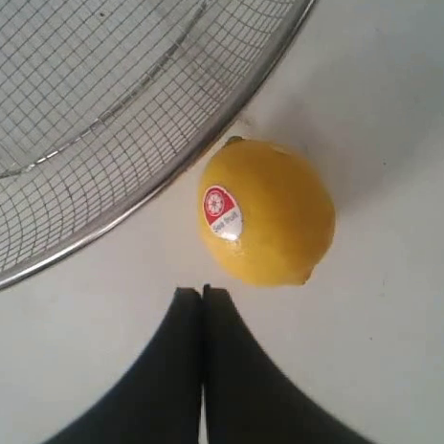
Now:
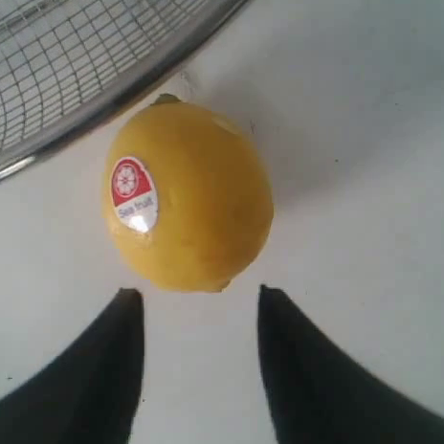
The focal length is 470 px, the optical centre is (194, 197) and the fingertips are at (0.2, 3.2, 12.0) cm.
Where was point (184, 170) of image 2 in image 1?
[257, 187]
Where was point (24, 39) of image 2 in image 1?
[124, 119]
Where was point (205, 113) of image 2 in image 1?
[265, 144]
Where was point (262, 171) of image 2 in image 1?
[318, 180]
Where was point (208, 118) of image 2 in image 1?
[268, 147]
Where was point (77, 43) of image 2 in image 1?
[163, 114]
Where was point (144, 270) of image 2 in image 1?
[238, 271]
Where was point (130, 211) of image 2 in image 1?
[221, 226]
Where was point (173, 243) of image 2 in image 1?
[257, 244]
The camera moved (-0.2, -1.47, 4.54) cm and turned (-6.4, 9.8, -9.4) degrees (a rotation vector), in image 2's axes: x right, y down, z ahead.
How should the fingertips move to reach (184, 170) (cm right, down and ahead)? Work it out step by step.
Match in image 1: (257, 187)
Lens distortion: small
With the camera's turn undone = (257, 187) rotated by (6.4, -9.8, 9.4) degrees = (182, 138)
Shift in y = 138 - 170 = -32 px
Pixels from centre = 138 - 197 = -59 px
Depth = (focal length * move down - pixels from centre * move ahead) / shift = (470 * (-1.47) - (-59) * 4.54) / (-32) = (-690.9 - (-267.86)) / (-32) = -423.04 / (-32) = 13.2 cm
Right of the camera = (x - centre x) * depth / focal length = (184 - 194) * 13.2 / 470 = -0.3 cm
Down from the camera = (y - centre y) * depth / focal length = (170 - 197) * 13.2 / 470 = -0.8 cm
From the fingertips = (right, down, depth) - fingertips = (-0.3, -0.8, 13.2) - (0.2, 3.2, 12.0) = (-0.5, -4.0, 1.2) cm
Between the fingers? no
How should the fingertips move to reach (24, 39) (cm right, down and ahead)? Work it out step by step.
Match in image 1: (124, 119)
Lens distortion: small
With the camera's turn undone = (124, 119) rotated by (6.4, -9.8, 9.4) degrees = (55, 42)
Shift in x = 55 - 24 = 31 px
Pixels from centre = 55 - 194 = -139 px
Depth = (focal length * move right - pixels from centre * move ahead) / shift = (470 * (-0.2) - (-139) * 4.54) / 31 = (-94 - (-631.06)) / 31 = 537.06 / 31 = 17.3 cm
Right of the camera = (x - centre x) * depth / focal length = (24 - 194) * 17.3 / 470 = -6.3 cm
Down from the camera = (y - centre y) * depth / focal length = (39 - 197) * 17.3 / 470 = -5.8 cm
From the fingertips = (right, down, depth) - fingertips = (-6.3, -5.8, 17.3) - (0.2, 3.2, 12.0) = (-6.5, -9.0, 5.3) cm
Between the fingers? no
